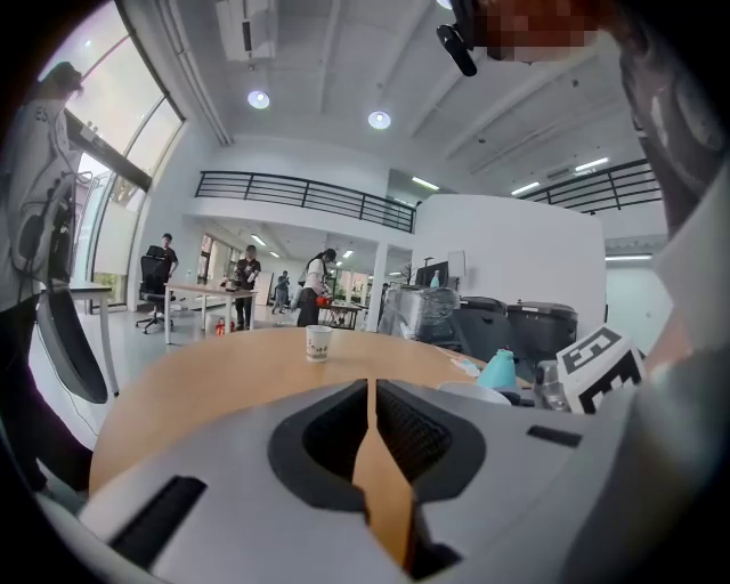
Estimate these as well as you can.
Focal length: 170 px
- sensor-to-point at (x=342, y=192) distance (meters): 3.94
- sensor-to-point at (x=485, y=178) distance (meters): 4.35
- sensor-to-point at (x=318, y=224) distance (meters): 3.80
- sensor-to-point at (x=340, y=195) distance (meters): 3.90
